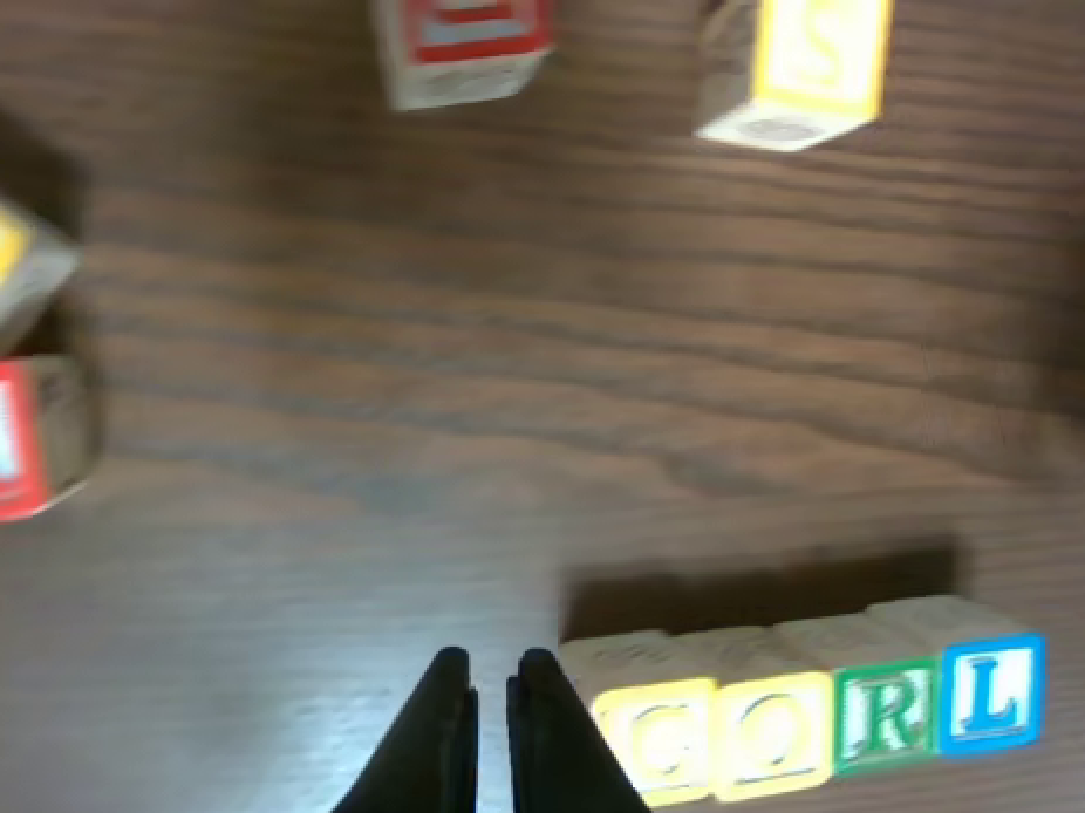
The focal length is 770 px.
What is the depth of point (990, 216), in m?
0.212
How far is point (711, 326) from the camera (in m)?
0.200
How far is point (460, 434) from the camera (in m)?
0.191
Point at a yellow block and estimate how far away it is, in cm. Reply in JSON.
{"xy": [793, 50], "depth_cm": 16.4}
